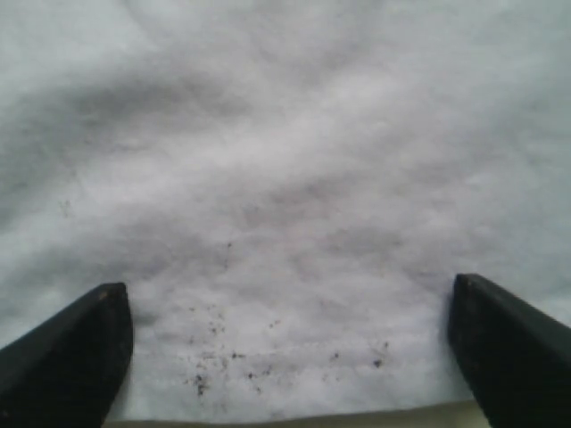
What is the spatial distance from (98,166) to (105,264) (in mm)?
27

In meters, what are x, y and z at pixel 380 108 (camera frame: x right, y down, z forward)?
(0.026, -0.023, 0.119)

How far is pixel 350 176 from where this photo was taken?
120 mm

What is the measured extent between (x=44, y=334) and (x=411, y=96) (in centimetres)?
10.3

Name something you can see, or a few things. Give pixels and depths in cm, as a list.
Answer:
- speckled hem (268,366): 12.4 cm

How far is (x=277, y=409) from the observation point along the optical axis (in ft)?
0.41

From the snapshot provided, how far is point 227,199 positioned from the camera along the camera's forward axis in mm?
120

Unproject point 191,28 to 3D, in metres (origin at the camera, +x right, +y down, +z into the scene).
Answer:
(-0.024, -0.043, 0.116)

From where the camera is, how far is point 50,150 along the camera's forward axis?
11.8 cm

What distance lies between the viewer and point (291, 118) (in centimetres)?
11.9

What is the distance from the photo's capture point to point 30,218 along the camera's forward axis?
120mm

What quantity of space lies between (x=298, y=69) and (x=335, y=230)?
4.5 cm

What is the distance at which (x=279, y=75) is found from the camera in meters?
0.12

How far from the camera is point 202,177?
0.392ft

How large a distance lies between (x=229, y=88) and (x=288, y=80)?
0.63 inches
